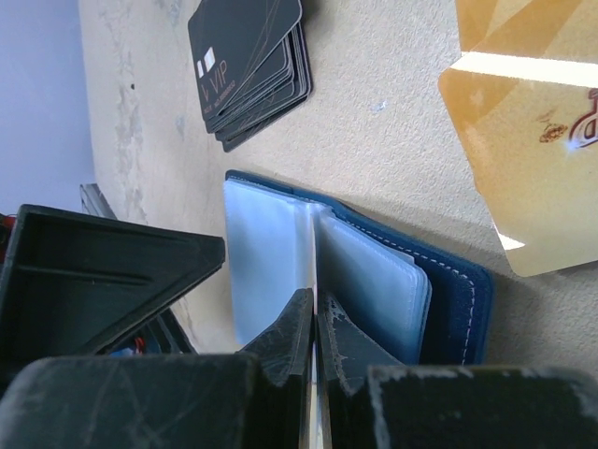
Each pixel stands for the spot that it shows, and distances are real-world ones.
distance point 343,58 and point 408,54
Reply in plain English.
approx 3.0 centimetres

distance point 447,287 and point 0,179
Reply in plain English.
approx 67.5 centimetres

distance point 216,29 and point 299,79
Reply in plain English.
approx 6.3 centimetres

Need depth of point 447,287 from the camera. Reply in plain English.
It's 11.1 centimetres away.

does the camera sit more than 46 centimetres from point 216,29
no

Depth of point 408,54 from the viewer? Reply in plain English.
Depth: 12.0 centimetres.

